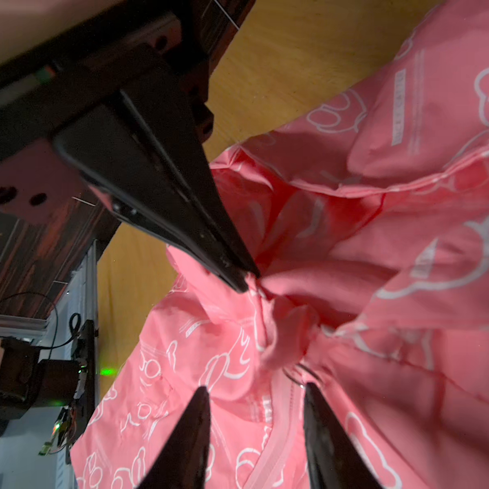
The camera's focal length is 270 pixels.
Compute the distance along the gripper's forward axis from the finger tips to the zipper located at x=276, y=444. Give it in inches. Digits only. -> 1.5
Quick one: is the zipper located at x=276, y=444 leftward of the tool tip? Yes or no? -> no
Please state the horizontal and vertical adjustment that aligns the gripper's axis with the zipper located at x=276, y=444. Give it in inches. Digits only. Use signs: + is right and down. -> [0.7, 3.6]
